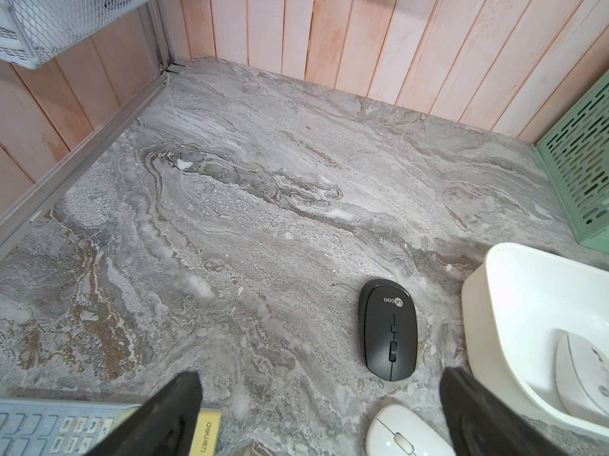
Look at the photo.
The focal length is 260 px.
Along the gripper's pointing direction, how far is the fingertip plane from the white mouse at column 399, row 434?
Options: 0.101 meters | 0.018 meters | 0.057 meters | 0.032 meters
0.057 meters
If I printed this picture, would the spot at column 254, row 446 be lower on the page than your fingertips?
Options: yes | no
yes
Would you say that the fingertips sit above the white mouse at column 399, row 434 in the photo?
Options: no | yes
yes
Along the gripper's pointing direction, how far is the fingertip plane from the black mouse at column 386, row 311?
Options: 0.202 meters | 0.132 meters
0.132 meters
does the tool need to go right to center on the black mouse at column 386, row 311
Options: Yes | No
Yes
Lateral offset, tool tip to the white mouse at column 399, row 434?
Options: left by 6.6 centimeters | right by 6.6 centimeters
right by 6.6 centimeters
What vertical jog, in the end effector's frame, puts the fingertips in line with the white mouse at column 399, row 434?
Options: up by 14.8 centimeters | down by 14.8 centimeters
down by 14.8 centimeters
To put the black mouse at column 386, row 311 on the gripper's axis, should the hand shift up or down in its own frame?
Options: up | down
down
